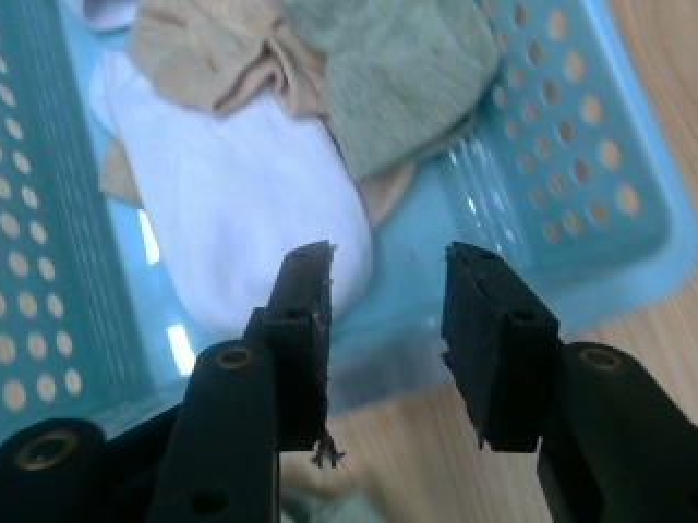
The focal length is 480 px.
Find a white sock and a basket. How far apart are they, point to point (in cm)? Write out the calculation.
White sock: pixel (245, 184), depth ≈ 18.6 cm
Basket: pixel (42, 330), depth ≈ 16.9 cm
Offset in the image plane ≈ 8.9 cm
Depth offset = 18.6 - 16.9 = 1.7 cm
Total distance = √(offset in the image plane² + depth offset²) = √(8.9² + 1.7²) = 9.1 cm
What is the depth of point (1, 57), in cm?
19.7
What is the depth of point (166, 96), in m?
0.189
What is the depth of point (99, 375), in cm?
19.0
